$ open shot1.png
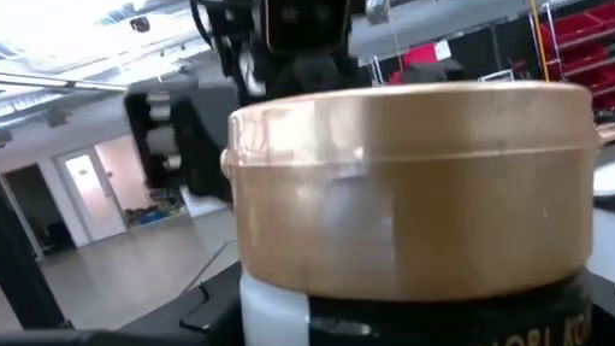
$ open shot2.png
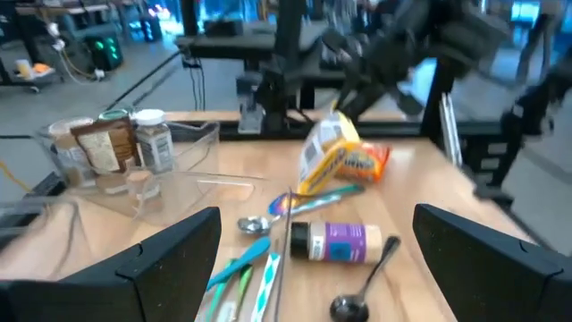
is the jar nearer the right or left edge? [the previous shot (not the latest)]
Right.
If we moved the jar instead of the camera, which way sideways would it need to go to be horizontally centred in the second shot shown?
Right.
